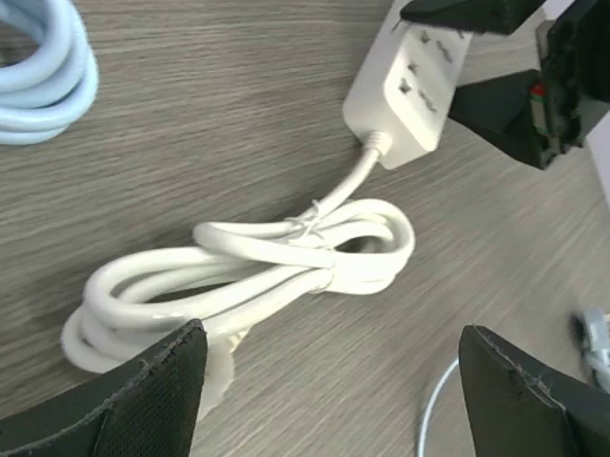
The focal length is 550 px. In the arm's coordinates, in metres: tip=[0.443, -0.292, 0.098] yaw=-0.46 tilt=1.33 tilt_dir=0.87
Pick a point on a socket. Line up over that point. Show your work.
Socket: at (401, 92)
Spot straight below the gripper: (233, 360)
Offset right in the image ≈ 0.089 m
Offset up in the image ≈ 0.156 m
Image right, in the arm's axes = (cos(yaw), sin(yaw)) = (cos(-0.46), sin(-0.46)) = (0.896, -0.444)
Image up, in the arm's axes = (-sin(yaw), cos(yaw)) = (0.444, 0.896)
Move = offset right × image right + offset up × image up = 0.089 × (0.896, -0.444) + 0.156 × (0.444, 0.896) = (0.149, 0.100) m
Goal = tip + move = (0.443, -0.292) + (0.149, 0.100) = (0.592, -0.192) m
Distance to move = √(0.149² + 0.100²) = 0.179 m
Already lined up (within 0.02 m)? 0.179 ≥ 0.02, so no
